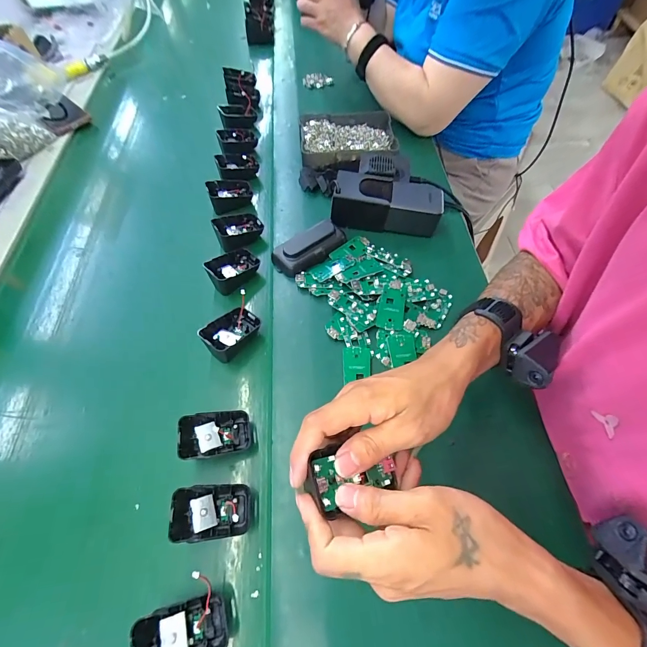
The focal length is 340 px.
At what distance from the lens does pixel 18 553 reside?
38.9 cm

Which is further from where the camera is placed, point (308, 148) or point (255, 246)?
point (308, 148)

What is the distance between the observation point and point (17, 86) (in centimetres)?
58.9

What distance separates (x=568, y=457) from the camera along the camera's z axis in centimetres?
33.2

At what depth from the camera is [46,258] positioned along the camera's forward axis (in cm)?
61.0

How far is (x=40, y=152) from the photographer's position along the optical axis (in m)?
0.65

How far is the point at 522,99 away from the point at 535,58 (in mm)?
66

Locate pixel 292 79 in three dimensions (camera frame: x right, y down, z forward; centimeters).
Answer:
(-6.7, -53.1, 73.9)

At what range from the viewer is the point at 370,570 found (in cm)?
18.8

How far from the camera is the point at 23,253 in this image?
57.7 centimetres

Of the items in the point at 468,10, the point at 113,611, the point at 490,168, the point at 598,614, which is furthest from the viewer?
the point at 490,168

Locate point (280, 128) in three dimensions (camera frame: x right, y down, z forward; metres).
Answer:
(-0.083, -0.381, 0.664)

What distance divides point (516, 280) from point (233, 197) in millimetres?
414

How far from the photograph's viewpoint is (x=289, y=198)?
554 mm

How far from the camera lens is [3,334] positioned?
49.8 centimetres

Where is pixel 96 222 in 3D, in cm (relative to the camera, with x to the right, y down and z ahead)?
(-37.9, -16.9, 56.6)

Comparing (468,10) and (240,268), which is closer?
(240,268)

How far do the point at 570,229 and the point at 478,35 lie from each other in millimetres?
439

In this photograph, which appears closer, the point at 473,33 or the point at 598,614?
the point at 598,614

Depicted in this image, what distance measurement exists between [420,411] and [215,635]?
10.19 inches

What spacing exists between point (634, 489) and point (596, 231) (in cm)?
19.9

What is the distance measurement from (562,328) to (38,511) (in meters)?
0.64

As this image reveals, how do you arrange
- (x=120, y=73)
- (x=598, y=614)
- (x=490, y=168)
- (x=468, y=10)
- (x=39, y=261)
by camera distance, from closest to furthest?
(x=598, y=614) < (x=468, y=10) < (x=39, y=261) < (x=490, y=168) < (x=120, y=73)
